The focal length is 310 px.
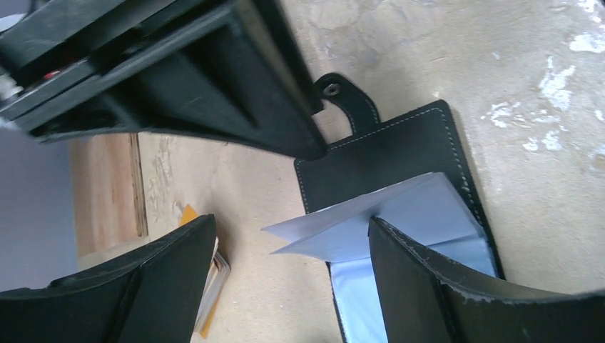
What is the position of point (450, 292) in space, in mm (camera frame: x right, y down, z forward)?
(31, 26, 67)

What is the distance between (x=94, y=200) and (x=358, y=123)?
1.438 ft

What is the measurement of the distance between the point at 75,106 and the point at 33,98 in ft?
0.049

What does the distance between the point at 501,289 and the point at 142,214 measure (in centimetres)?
39.7

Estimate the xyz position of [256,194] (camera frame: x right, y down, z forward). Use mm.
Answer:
(-43, 17, 262)

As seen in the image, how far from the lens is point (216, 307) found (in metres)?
0.290

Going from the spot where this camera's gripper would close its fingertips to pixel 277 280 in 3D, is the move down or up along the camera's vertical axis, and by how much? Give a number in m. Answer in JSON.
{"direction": "down", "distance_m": 0.061}

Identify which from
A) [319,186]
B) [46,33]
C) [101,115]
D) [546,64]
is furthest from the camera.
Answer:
[319,186]

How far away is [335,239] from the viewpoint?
0.166 metres

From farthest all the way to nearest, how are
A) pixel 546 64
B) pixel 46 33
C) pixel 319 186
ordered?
pixel 319 186, pixel 546 64, pixel 46 33

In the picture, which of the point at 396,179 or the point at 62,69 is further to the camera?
the point at 396,179

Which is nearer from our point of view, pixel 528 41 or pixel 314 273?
pixel 528 41

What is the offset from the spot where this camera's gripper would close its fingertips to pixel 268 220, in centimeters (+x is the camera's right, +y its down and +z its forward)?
(-2.4, 1.4, 10.4)

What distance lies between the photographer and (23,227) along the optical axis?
0.506m

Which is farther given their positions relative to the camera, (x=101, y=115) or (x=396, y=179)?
(x=396, y=179)

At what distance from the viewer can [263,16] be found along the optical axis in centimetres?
14.2

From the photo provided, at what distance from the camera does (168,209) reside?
34.9 centimetres

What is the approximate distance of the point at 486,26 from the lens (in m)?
0.161

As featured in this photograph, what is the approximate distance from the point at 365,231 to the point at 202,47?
11.2 cm

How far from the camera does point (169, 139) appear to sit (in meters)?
0.350

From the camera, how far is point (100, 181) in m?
0.438

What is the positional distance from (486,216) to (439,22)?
11.2cm

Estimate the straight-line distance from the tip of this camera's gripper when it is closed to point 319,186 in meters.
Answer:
0.064

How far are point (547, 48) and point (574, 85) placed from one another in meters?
0.022

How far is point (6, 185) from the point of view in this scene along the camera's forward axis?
0.509 metres

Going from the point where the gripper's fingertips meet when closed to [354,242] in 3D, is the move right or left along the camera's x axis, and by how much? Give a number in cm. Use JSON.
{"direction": "right", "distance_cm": 3.5}

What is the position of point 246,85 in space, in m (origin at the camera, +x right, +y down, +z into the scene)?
(-0.023, -0.034, 0.118)
